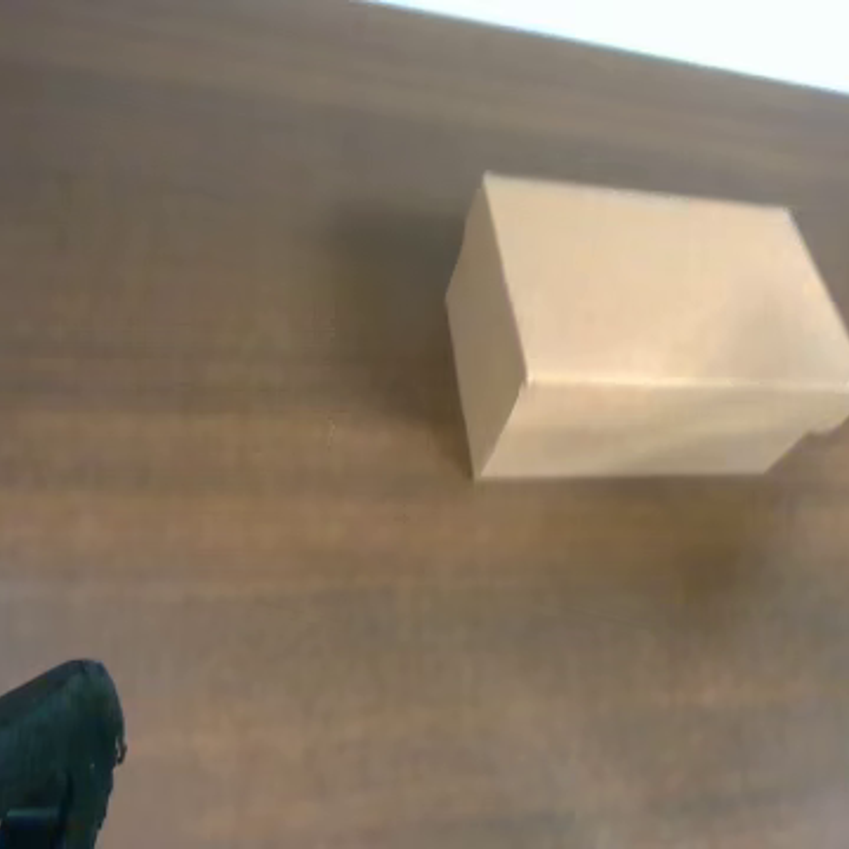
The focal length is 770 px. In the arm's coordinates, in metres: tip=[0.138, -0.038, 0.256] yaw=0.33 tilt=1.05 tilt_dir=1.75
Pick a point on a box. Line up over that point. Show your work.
Box: pixel (654, 352)
Spot straight below the gripper: below the image
Offset right in the image ≈ 0.123 m
Offset up in the image ≈ 0.210 m
Image right, in the arm's axes = (cos(yaw), sin(yaw)) = (cos(0.33), sin(0.33)) = (0.946, 0.324)
Image up, in the arm's axes = (-sin(yaw), cos(yaw)) = (-0.324, 0.946)
Move = offset right × image right + offset up × image up = 0.123 × (0.946, 0.324) + 0.210 × (-0.324, 0.946) = (0.048, 0.239) m
New position = tip + move = (0.138, -0.038) + (0.048, 0.239) = (0.186, 0.201) m
Length of the move = √(0.048² + 0.239²) = 0.244 m
Lined up to begin with (within 0.02 m)? 0.244 ≥ 0.02, so no
